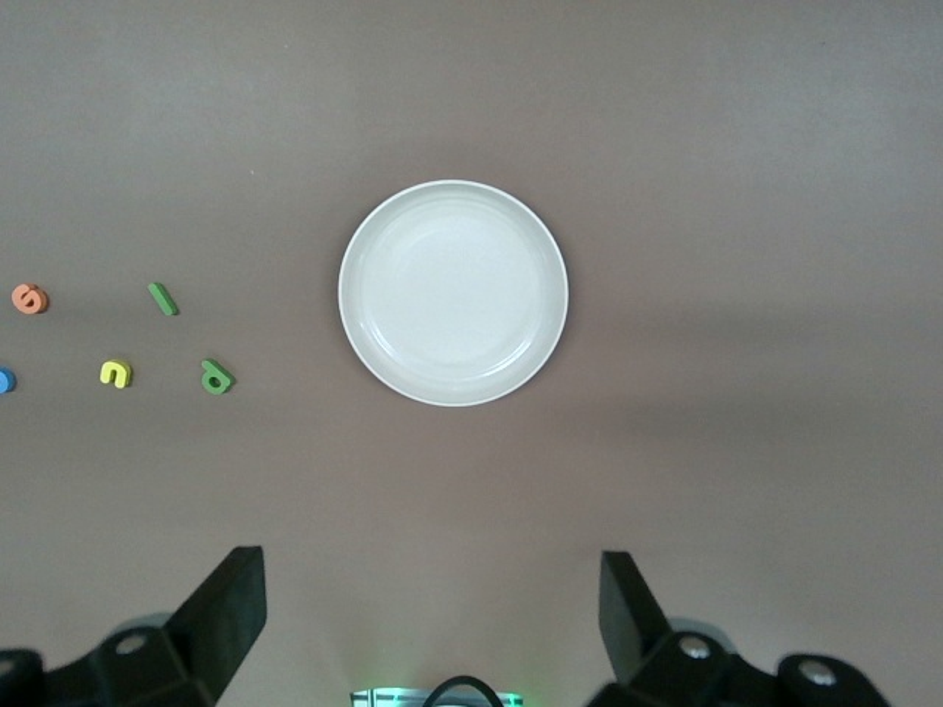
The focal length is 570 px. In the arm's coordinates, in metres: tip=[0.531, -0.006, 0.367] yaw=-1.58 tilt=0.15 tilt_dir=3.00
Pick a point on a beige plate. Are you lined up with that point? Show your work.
Beige plate: pixel (453, 292)
Where the gripper would land: (467, 315)
Gap right in the picture ≈ -0.012 m
Gap up in the picture ≈ 0.021 m
Picture right, in the arm's axes = (cos(yaw), sin(yaw)) = (cos(-1.58), sin(-1.58)) = (-0.009, -1.000)
Picture up, in the arm's axes = (-sin(yaw), cos(yaw)) = (1.000, -0.009)
Move = gap right × picture right + gap up × picture up = -0.012 × (-0.009, -1.000) + 0.021 × (1.000, -0.009) = (0.021, 0.012) m
Target = tip + move = (0.531, -0.006) + (0.021, 0.012) = (0.552, 0.006) m
Distance to move = √(0.021² + 0.012²) = 0.024 m
Lined up (within 0.02 m)? 0.024 ≥ 0.02, so no
